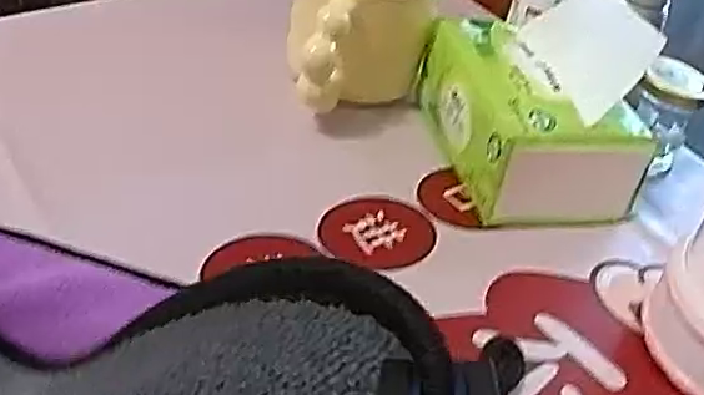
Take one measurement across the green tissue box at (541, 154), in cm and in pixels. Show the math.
Actual size ~ 15.2 cm
Edge pixels: (423, 74), (627, 213)
Size in the image = sqrt((627 - 423)**2 + (213 - 74)**2) = 247 px
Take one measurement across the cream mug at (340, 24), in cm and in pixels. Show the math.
Actual size ~ 8.5 cm
Edge pixels: (290, 18), (426, 37)
Size in the image = sqrt((426 - 290)**2 + (37 - 18)**2) = 137 px
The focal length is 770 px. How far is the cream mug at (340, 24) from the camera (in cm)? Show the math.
Distance = focal length * actual size / size in the image = 770 * 8.5 / 137 = 47.8 cm
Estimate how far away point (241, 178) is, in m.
0.41
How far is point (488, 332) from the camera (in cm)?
36.0
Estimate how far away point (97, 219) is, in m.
0.35
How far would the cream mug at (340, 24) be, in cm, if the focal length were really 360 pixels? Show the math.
Distance = focal length * actual size / size in the image = 360 * 8.5 / 137 = 22.3 cm
